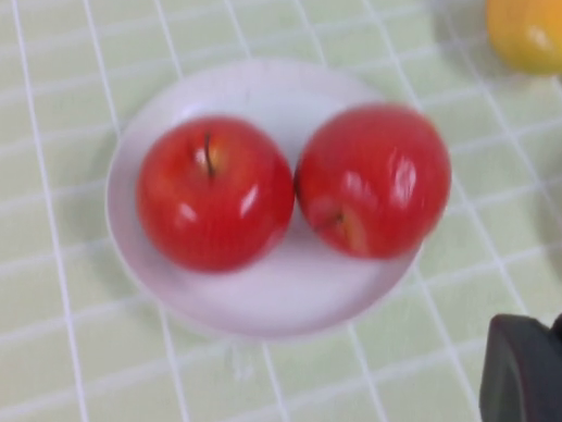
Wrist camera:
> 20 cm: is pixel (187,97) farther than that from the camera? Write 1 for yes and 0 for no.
1
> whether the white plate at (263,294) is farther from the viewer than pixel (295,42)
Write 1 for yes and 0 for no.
0
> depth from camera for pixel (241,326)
34.1 cm
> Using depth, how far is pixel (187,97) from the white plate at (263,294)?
13.7 cm
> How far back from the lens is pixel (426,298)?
35.6 cm
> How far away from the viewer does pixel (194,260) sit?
32.2 cm
